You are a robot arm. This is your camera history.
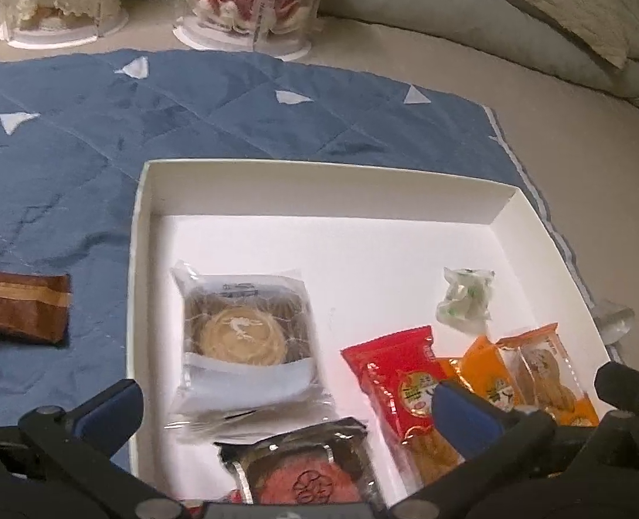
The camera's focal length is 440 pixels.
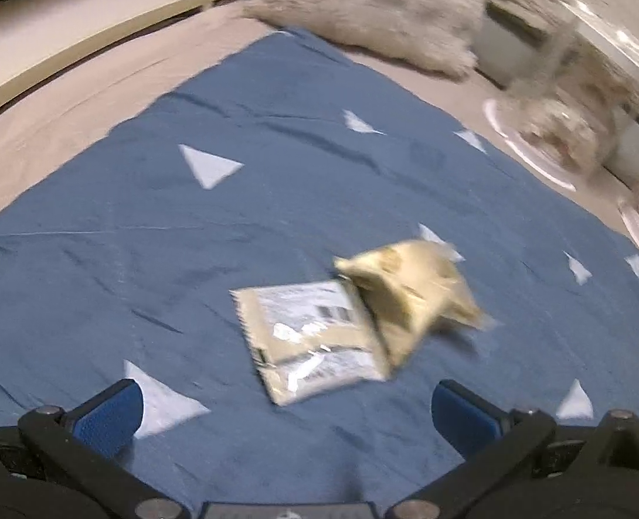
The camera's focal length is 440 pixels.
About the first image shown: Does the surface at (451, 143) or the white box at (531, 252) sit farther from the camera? the surface at (451, 143)
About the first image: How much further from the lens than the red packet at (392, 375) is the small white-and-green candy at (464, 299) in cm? ~6.9 cm
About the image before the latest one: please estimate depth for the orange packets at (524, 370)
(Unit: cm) ~26.7 cm
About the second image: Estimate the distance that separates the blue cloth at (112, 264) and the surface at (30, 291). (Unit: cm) ~4.7 cm
